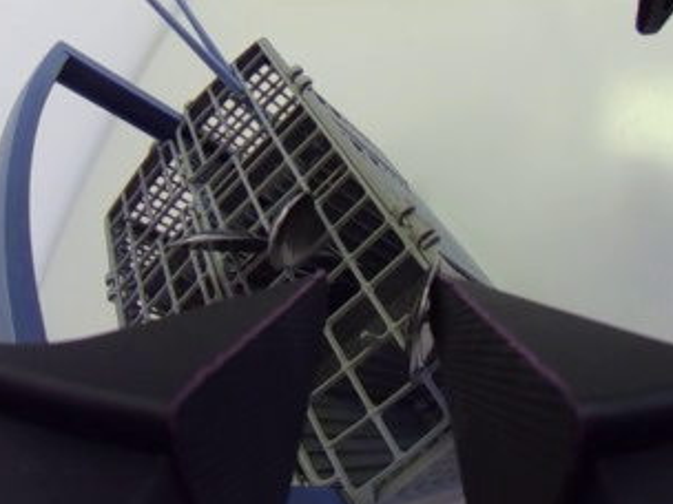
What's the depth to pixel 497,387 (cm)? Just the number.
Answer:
6.7
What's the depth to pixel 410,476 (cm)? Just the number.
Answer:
12.7
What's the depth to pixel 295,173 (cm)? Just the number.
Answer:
19.3
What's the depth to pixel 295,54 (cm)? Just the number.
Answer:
43.4
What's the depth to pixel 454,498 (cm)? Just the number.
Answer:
22.7
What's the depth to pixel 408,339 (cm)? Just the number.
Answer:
14.2
